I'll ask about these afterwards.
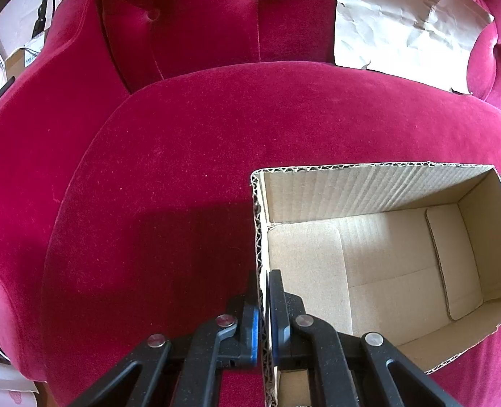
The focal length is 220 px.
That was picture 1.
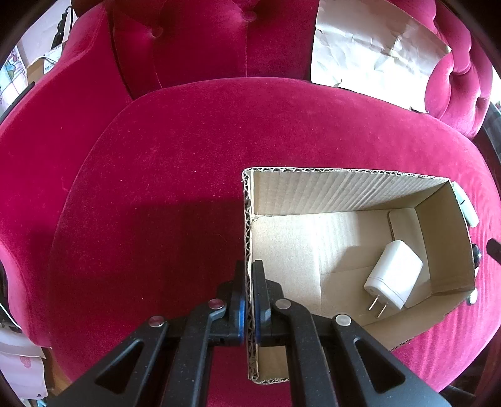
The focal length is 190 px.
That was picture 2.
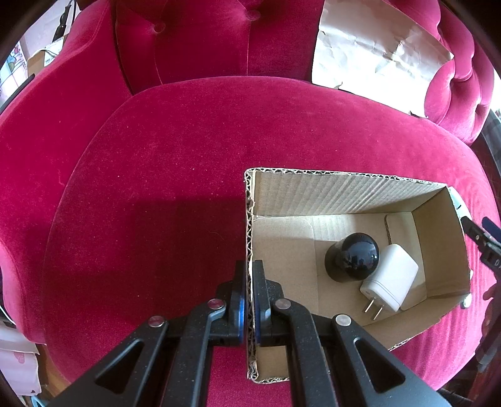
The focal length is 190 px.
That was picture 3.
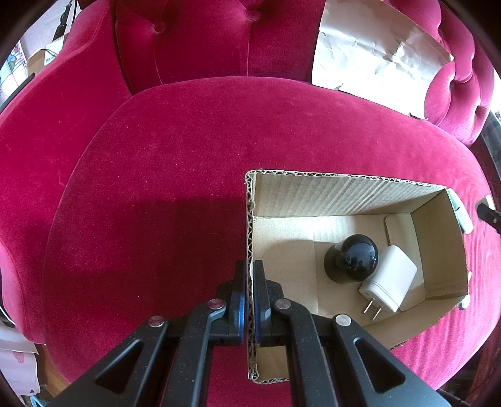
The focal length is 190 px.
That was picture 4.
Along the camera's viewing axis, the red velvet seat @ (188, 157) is 20 cm out.
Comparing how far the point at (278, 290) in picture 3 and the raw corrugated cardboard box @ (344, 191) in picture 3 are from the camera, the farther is the raw corrugated cardboard box @ (344, 191) in picture 3.
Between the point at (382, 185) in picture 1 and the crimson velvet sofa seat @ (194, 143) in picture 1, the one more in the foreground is the point at (382, 185) in picture 1.
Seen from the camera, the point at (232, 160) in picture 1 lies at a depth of 21 cm.
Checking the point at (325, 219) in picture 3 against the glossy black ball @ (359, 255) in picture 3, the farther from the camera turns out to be the point at (325, 219) in picture 3.
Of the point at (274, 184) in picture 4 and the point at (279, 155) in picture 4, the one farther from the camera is the point at (279, 155) in picture 4.
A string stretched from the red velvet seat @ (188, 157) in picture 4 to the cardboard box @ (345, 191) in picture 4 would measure 17 cm.
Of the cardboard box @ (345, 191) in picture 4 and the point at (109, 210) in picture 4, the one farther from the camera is the point at (109, 210) in picture 4.
